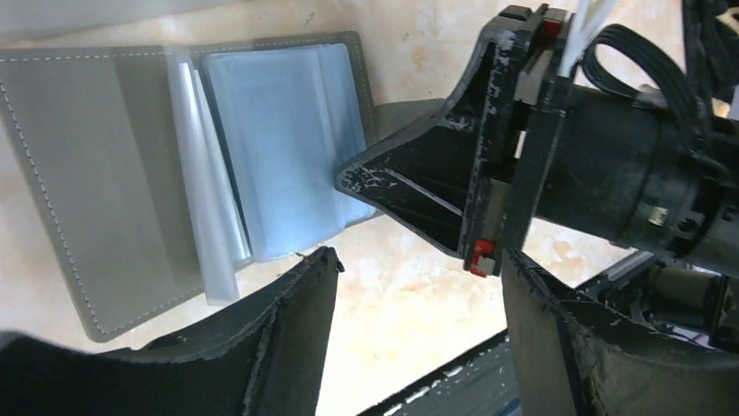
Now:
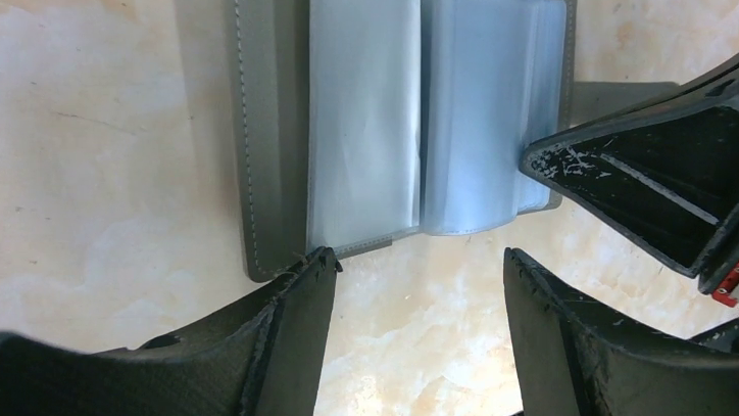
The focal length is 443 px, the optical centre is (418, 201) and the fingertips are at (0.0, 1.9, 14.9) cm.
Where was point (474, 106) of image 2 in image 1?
[272, 150]
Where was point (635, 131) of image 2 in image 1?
[399, 148]
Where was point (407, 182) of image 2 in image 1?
[231, 224]
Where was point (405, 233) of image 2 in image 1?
[241, 265]
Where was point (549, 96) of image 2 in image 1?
[352, 122]
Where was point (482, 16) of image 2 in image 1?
[258, 75]
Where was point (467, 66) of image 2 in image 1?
[256, 119]
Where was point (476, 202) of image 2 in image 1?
[297, 226]
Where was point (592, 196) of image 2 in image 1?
[390, 203]
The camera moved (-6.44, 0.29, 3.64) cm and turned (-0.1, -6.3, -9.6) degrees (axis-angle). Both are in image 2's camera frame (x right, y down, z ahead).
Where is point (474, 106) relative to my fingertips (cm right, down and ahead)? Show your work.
Same point in image 1: (272, 150)
Lens distortion: small
Without the rotation = (272, 150) rotated by (0.1, 6.3, 9.6) degrees = (334, 132)
Shift in x = 334 - 474 = -140 px
Pixels from centre = 334 - 418 = -84 px
Depth = (focal length * move right - pixels from centre * move ahead) / shift = (443 * (-6.44) - (-84) * 3.64) / (-140) = (-2852.92 - (-305.76)) / (-140) = -2547.16 / (-140) = 18.2 cm
Right of the camera = (x - centre x) * depth / focal length = (474 - 418) * 18.2 / 443 = 2.3 cm
Down from the camera = (y - centre y) * depth / focal length = (106 - 201) * 18.2 / 443 = -3.9 cm
Offset = (right, down, depth) - fingertips = (2.3, -3.9, 18.2) - (0.0, 1.9, 14.9) = (2.3, -5.8, 3.3) cm
Would closing now pinch that exact spot? no
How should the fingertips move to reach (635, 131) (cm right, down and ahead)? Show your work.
Same point in image 1: (399, 148)
Lens distortion: small
Without the rotation = (399, 148) rotated by (0.1, 6.3, 9.6) degrees = (457, 149)
Shift in x = 457 - 635 = -178 px
Pixels from centre = 457 - 418 = 39 px
Depth = (focal length * move right - pixels from centre * move ahead) / shift = (443 * (-6.44) - 39 * 3.64) / (-178) = (-2852.92 - 141.96) / (-178) = -2994.88 / (-178) = 16.8 cm
Right of the camera = (x - centre x) * depth / focal length = (635 - 418) * 16.8 / 443 = 8.2 cm
Down from the camera = (y - centre y) * depth / focal length = (131 - 201) * 16.8 / 443 = -2.7 cm
Offset = (right, down, depth) - fingertips = (8.2, -2.7, 16.8) - (0.0, 1.9, 14.9) = (8.2, -4.6, 1.9) cm
Would closing now pinch that exact spot? no
